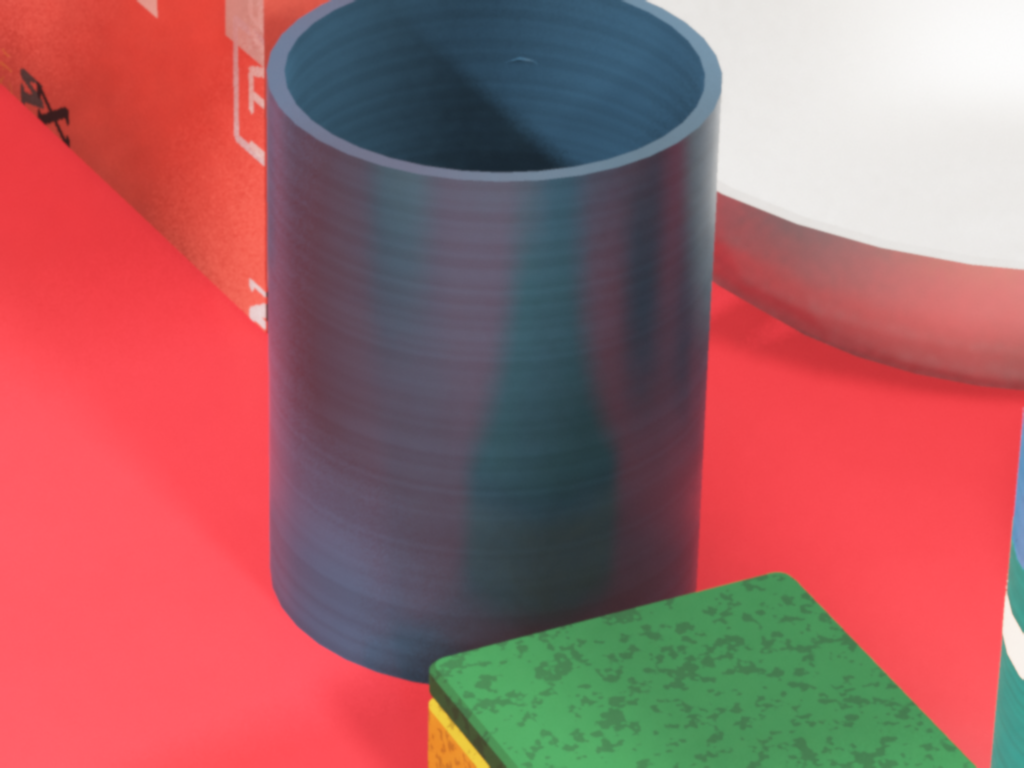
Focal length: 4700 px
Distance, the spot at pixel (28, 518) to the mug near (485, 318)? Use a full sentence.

The Euclidean distance from the spot at pixel (28, 518) to the mug near (485, 318) measures 12.2 cm.

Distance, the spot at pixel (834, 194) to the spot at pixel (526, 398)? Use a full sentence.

The Euclidean distance from the spot at pixel (834, 194) to the spot at pixel (526, 398) measures 19.1 cm.

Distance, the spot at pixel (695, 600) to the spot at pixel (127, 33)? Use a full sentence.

The Euclidean distance from the spot at pixel (695, 600) to the spot at pixel (127, 33) measures 21.0 cm.

